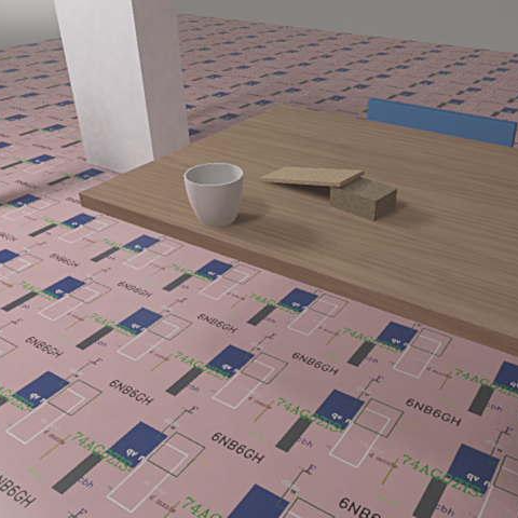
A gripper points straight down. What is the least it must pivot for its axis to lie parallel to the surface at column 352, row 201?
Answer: around 0 degrees
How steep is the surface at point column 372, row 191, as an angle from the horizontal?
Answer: around 0 degrees
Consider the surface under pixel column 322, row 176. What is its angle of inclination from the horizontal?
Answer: around 13 degrees
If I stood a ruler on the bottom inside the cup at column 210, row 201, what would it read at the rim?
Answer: around 8 centimetres
